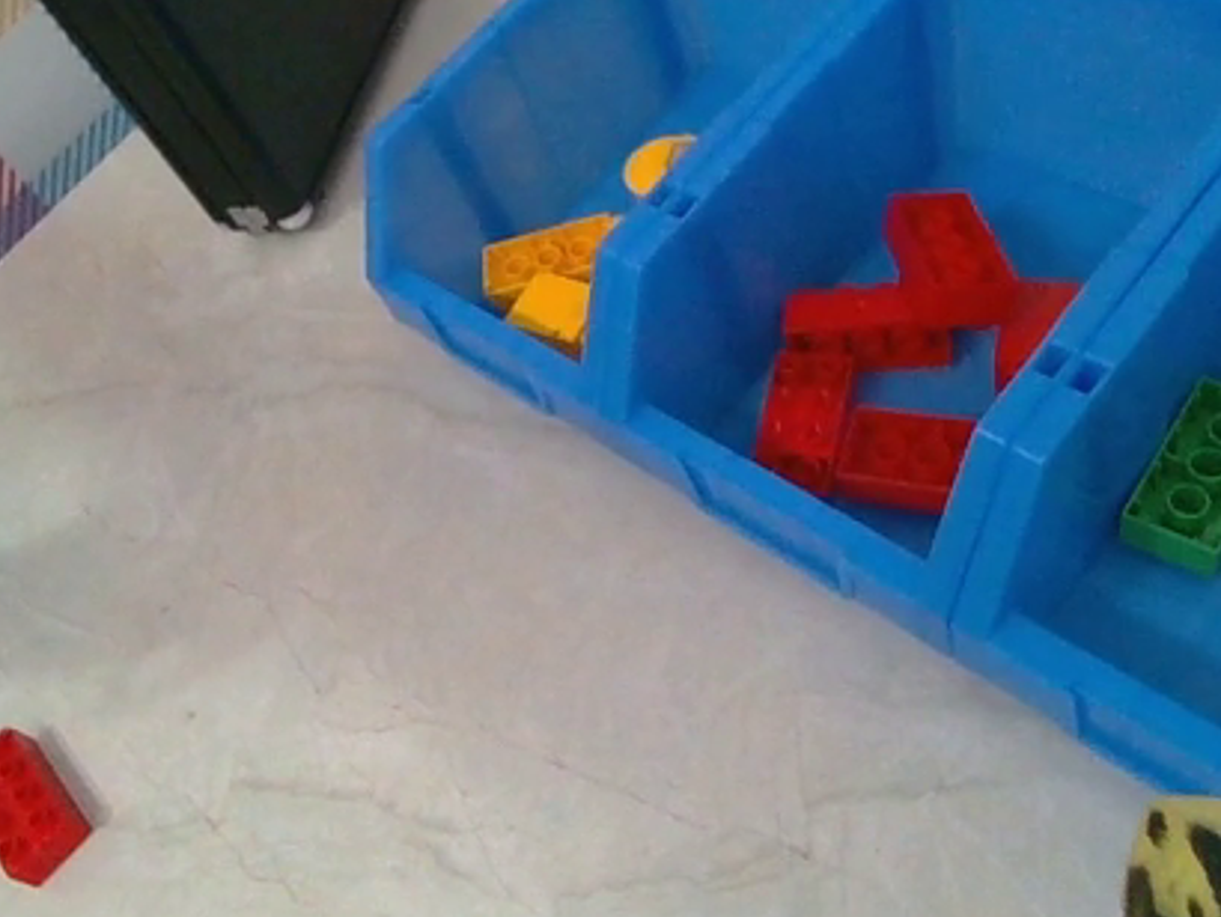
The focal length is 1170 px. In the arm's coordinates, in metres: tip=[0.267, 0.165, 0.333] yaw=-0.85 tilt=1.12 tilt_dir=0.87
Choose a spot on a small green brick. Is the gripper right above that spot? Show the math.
Small green brick: at (1192, 495)
Going straight down, the gripper lands: below the image
Offset right in the image ≈ 0.144 m
Offset up in the image ≈ 0.189 m
Image right, in the arm's axes = (cos(yaw), sin(yaw)) = (cos(-0.85), sin(-0.85)) = (0.660, -0.751)
Image up, in the arm's axes = (-sin(yaw), cos(yaw)) = (0.751, 0.660)
Move = offset right × image right + offset up × image up = 0.144 × (0.660, -0.751) + 0.189 × (0.751, 0.660) = (0.237, 0.017) m
Goal = tip + move = (0.267, 0.165) + (0.237, 0.017) = (0.504, 0.182) m
Distance to move = √(0.237² + 0.017²) = 0.238 m
Lined up (within 0.02 m)? 0.238 ≥ 0.02, so no
